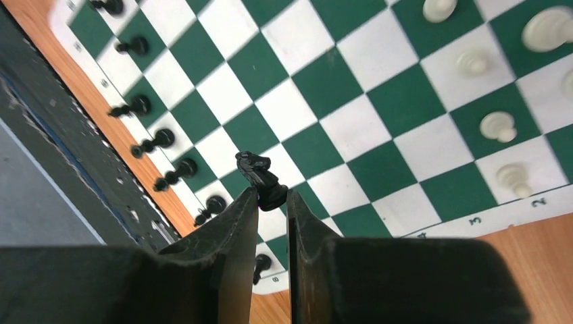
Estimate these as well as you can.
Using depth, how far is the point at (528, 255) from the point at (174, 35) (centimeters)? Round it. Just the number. 30
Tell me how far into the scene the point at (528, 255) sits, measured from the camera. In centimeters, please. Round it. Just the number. 20
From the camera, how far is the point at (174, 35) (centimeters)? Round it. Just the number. 22
